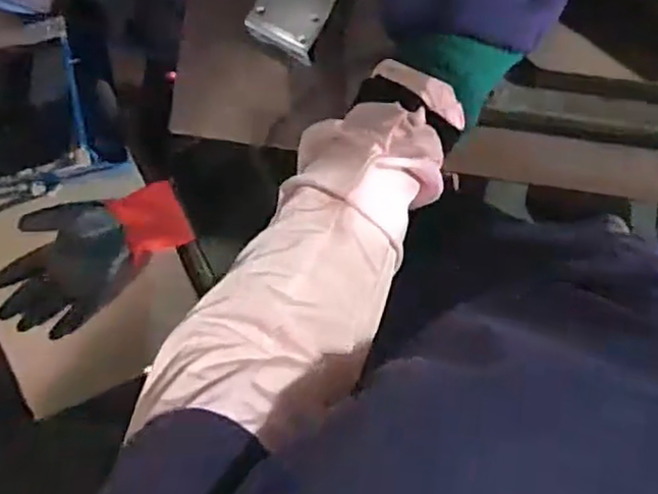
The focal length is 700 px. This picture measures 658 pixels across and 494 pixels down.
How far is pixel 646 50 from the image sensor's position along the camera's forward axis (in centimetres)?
49.2

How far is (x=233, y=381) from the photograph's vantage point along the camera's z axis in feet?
1.089

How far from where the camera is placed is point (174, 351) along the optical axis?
1.211 feet

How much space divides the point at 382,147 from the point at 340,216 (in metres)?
0.046

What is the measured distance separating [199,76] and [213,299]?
0.326m

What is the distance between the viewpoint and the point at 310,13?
1.895 feet

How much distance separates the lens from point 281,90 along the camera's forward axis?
0.624 meters

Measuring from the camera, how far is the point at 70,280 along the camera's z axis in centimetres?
76.8

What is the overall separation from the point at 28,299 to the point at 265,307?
1.659 feet

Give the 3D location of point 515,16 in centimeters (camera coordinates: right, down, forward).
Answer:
(11.9, -14.6, 41.9)

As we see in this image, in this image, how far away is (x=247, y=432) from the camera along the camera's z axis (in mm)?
317

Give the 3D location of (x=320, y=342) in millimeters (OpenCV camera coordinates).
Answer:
(-3, 48, 372)

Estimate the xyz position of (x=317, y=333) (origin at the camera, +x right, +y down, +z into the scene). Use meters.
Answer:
(-0.005, 0.043, 0.370)

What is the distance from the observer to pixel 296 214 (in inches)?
15.35

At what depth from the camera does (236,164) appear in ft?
2.147

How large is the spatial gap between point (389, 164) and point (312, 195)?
4.7 centimetres

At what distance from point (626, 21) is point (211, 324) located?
1.198 ft
